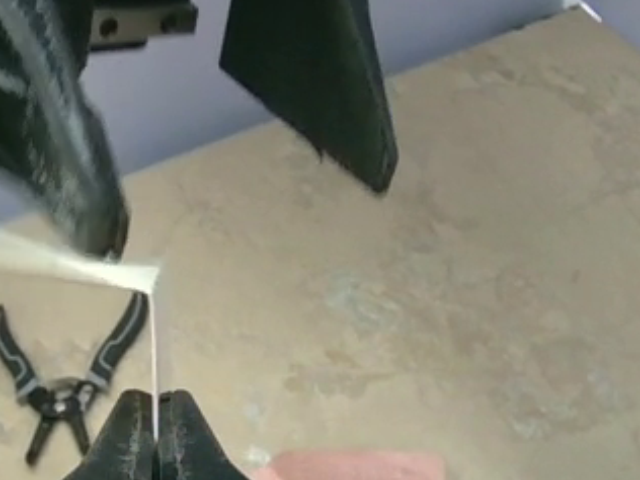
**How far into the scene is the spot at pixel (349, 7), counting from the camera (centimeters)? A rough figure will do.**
22 cm

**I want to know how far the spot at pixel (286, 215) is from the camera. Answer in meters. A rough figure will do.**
0.75 m

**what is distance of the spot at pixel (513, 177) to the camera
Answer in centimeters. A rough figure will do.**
76 cm

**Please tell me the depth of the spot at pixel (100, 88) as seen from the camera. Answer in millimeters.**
781 mm

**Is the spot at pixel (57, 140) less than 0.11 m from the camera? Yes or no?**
no

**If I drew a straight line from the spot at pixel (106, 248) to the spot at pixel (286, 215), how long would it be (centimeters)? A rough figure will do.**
58 cm

